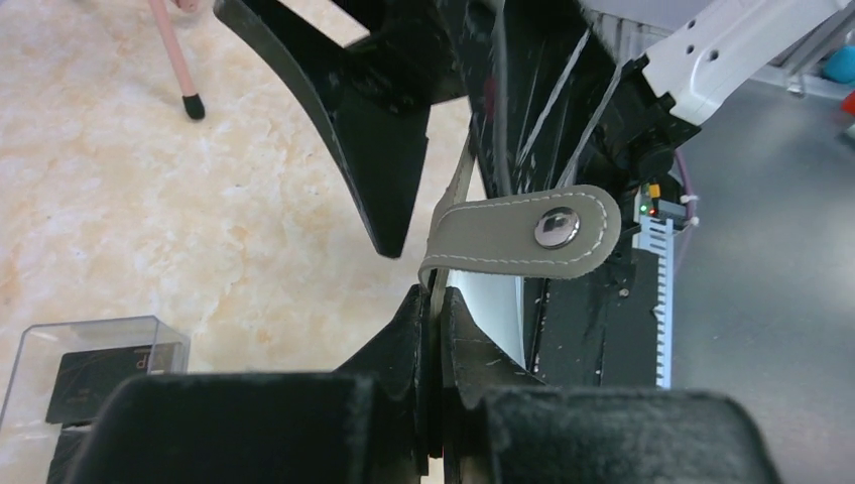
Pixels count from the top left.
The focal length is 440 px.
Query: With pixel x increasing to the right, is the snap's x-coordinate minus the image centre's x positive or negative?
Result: positive
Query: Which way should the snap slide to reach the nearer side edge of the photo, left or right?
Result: right
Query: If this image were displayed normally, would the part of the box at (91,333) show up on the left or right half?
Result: left
